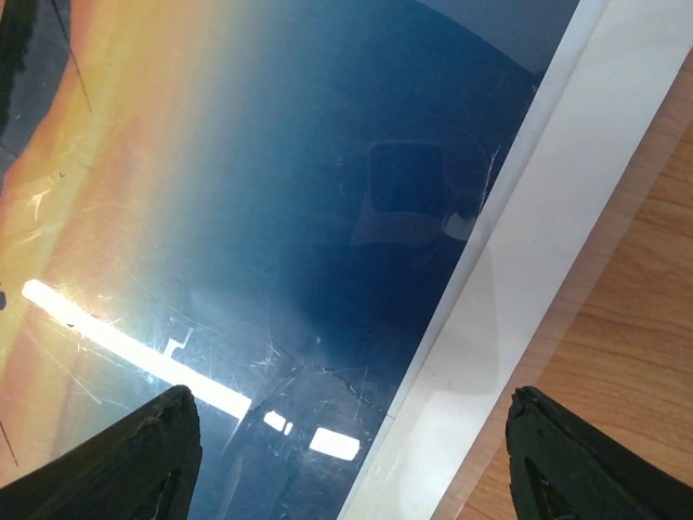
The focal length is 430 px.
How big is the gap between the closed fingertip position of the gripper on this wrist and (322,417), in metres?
0.053

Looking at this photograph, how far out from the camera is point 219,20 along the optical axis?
0.129 meters

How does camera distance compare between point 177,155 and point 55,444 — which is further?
point 55,444

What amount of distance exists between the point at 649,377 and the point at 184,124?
16.5 cm

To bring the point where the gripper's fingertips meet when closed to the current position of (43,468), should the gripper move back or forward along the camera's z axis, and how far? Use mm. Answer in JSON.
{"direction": "back", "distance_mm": 37}

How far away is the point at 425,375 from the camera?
137mm

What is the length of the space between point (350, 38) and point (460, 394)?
0.380 feet

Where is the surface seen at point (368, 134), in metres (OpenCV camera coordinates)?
(0.007, -0.037, 0.128)

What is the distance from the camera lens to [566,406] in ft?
0.439

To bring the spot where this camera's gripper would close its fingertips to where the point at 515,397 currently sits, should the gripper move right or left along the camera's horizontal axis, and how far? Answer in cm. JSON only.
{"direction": "right", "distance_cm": 3.5}

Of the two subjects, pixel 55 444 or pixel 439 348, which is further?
pixel 55 444

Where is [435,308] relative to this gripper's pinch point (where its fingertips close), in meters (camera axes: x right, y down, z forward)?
(0.027, -0.017, 0.038)

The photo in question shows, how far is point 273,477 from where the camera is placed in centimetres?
14.9

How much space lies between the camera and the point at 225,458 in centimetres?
15.1

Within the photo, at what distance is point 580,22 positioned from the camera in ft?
0.386

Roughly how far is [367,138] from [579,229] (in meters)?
0.069

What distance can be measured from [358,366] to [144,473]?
7.7 cm

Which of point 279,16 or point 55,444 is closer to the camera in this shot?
point 279,16

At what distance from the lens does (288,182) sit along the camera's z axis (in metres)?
0.133

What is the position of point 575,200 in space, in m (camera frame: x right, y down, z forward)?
(0.068, -0.017, 0.125)

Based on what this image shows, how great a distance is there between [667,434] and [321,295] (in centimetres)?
11.7

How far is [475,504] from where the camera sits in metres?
0.142

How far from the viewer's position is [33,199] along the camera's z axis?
0.144 meters

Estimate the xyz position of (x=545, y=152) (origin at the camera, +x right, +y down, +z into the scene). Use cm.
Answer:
(5.9, -3.1, 12.4)

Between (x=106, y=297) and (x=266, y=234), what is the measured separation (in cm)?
6.2
